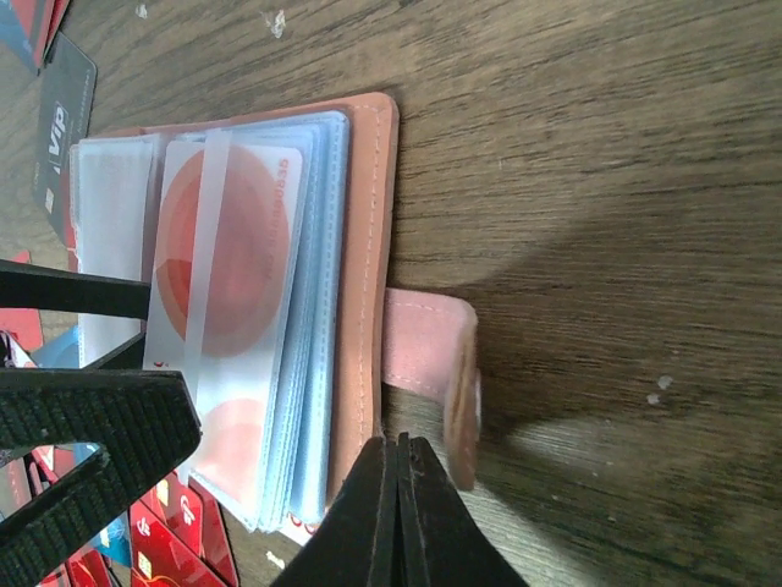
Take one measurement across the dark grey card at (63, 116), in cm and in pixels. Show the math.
True size: about 8.5 cm
Edge pixels: (48, 218), (74, 43)
Size in the image = sqrt((74 - 48)^2 + (218 - 43)^2) = 177 px
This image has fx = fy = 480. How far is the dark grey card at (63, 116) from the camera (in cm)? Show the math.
Distance from the camera = focal length * true size / size in the image = 480 * 8.5 / 177 = 23.1 cm
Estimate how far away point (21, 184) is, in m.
0.257
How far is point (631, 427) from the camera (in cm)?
7.8
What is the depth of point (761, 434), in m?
0.067
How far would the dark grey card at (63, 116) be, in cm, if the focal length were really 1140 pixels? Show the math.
Distance from the camera = focal length * true size / size in the image = 1140 * 8.5 / 177 = 54.7 cm
